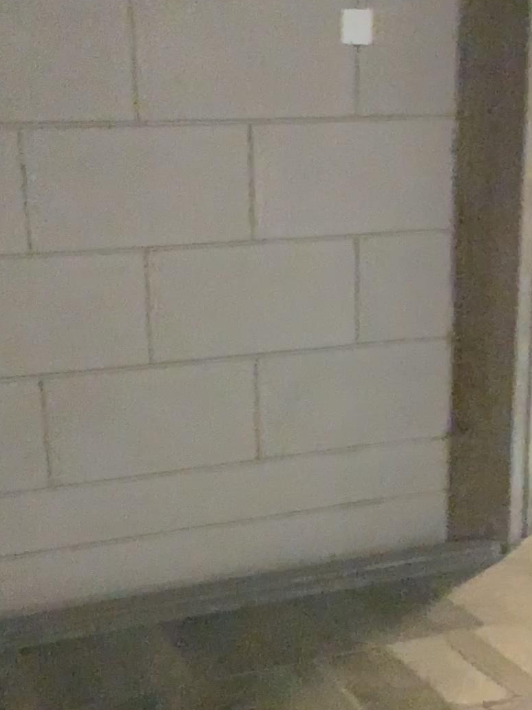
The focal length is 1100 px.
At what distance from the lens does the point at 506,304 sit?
161 inches

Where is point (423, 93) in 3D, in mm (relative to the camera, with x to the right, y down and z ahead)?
(563, -932, 4012)

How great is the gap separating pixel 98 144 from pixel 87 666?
1.68 meters

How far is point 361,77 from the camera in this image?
391 centimetres

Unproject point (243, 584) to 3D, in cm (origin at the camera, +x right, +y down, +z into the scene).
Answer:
(-8, 84, 398)

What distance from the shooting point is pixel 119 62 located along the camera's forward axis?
3591 mm

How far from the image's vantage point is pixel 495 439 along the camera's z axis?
165 inches

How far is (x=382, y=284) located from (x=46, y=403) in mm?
1303

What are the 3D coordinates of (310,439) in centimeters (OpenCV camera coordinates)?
(16, 32, 409)

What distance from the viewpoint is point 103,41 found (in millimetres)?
3562

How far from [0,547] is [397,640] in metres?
1.39

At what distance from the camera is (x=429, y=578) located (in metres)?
4.02

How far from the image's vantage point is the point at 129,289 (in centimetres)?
373

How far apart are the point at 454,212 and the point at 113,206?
1.29m

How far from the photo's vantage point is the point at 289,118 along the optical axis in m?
3.84

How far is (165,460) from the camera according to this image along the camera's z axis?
12.8 feet
